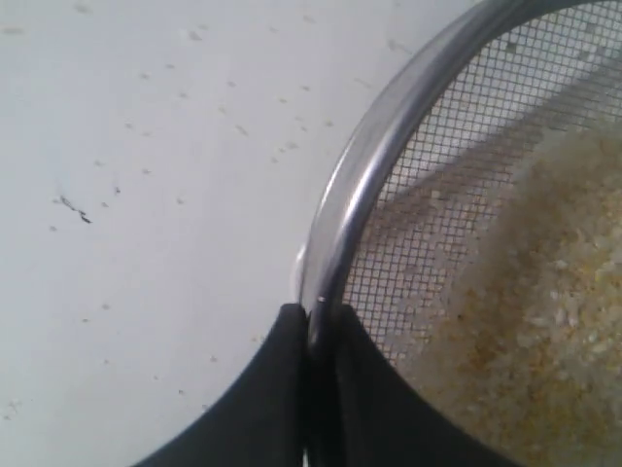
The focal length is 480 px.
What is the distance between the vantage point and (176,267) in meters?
0.19

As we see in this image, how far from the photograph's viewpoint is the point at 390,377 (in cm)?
8.3

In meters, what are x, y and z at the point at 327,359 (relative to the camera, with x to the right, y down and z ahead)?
(0.004, 0.030, 0.097)

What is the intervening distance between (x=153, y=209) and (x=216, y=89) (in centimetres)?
5.2

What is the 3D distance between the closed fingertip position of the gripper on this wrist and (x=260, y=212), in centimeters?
8.3

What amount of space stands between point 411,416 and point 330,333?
0.099ft

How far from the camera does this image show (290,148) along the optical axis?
192mm

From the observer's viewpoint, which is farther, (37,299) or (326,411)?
(37,299)

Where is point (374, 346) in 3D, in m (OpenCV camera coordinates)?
(0.013, 0.026, 0.093)

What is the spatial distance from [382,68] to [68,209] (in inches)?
5.25

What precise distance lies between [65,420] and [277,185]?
0.12 meters

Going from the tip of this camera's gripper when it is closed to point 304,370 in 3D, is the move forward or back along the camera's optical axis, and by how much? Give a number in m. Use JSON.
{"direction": "back", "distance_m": 0.028}

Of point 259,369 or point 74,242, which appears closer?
point 259,369

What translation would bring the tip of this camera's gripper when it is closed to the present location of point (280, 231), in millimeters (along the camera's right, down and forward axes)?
(-14, -24, 75)

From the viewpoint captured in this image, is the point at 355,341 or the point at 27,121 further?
the point at 27,121

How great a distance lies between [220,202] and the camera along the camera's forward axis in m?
0.19

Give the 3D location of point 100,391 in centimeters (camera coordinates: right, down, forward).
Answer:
(-8.2, 7.0, 18.9)

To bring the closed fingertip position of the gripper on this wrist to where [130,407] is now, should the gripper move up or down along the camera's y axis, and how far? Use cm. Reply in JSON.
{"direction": "down", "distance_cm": 4.6}

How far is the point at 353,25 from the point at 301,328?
135 mm

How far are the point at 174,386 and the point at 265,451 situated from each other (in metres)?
0.15

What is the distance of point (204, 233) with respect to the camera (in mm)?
190

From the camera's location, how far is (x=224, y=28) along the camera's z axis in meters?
0.18

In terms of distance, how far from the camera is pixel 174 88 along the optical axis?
0.18 metres

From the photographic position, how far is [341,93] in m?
0.19

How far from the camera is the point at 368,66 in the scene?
0.636 feet
